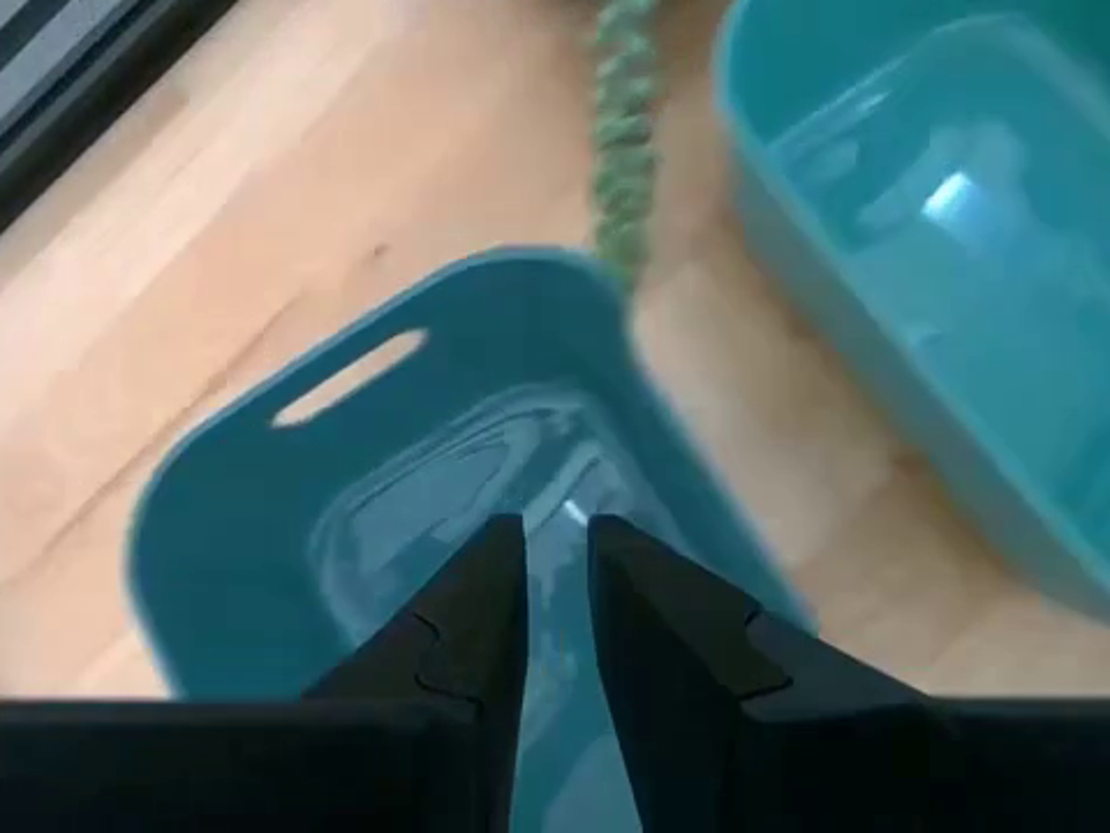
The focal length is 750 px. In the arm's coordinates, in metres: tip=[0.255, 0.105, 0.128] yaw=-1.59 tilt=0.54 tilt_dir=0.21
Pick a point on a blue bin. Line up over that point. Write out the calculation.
Blue bin: at (981, 137)
Spot straight below the gripper: (583, 555)
Offset right in the picture ≈ 0.131 m
Offset up in the picture ≈ 0.132 m
Picture right, in the arm's axes = (cos(yaw), sin(yaw)) = (cos(-1.59), sin(-1.59)) = (-0.019, -1.000)
Picture up, in the arm's axes = (-sin(yaw), cos(yaw)) = (1.000, -0.019)
Move = offset right · picture right + offset up · picture up = 0.131 · (-0.019, -1.000) + 0.132 · (1.000, -0.019) = (0.130, -0.134) m
Goal = tip + move = (0.255, 0.105) + (0.130, -0.134) = (0.385, -0.029) m
Distance to move = √(0.130² + (-0.134)²) = 0.187 m
Lined up to begin with (within 0.02 m)? 0.187 ≥ 0.02, so no
